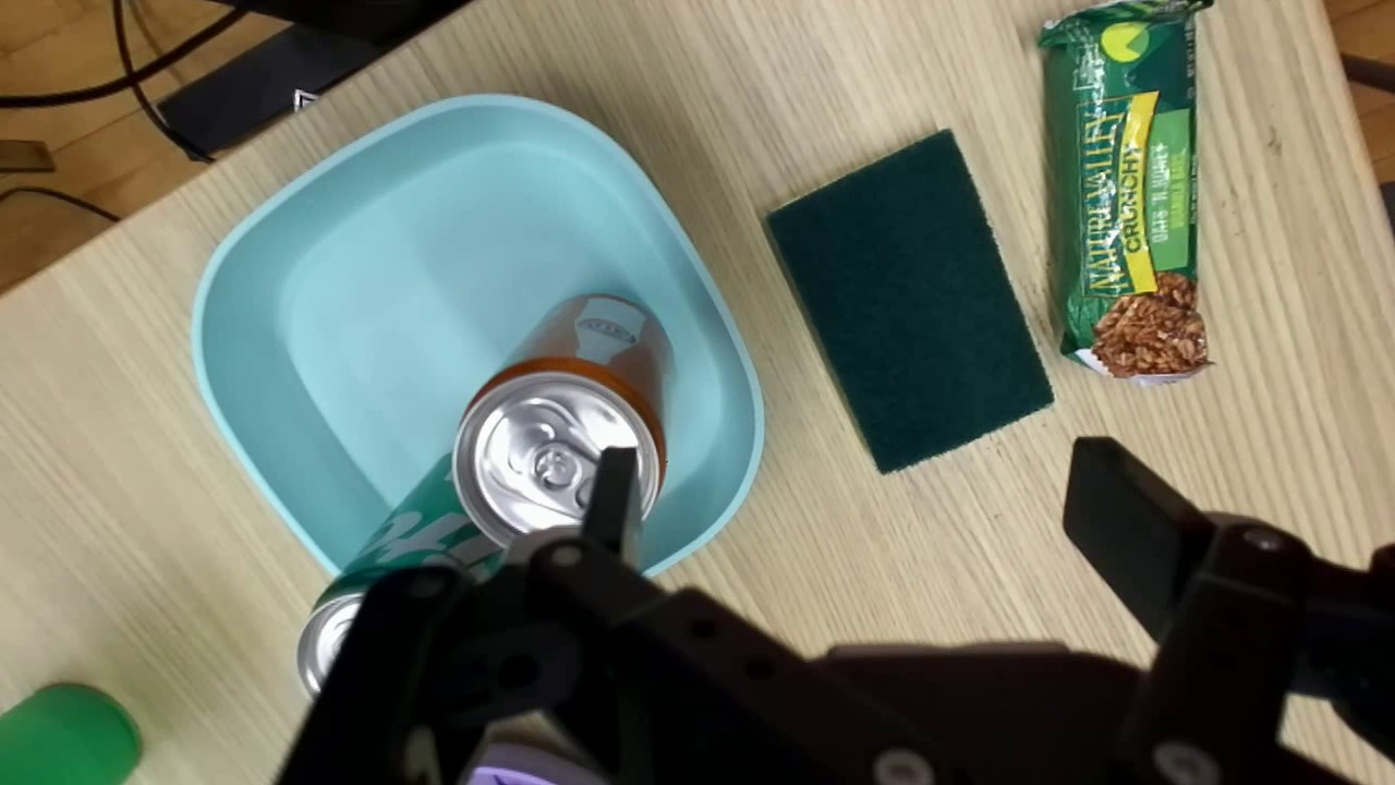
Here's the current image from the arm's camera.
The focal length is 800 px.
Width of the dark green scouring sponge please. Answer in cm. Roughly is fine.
7 cm
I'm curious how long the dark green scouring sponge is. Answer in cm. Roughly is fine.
11 cm
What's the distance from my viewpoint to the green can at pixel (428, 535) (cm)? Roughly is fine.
25 cm
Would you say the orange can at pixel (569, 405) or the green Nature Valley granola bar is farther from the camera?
the green Nature Valley granola bar
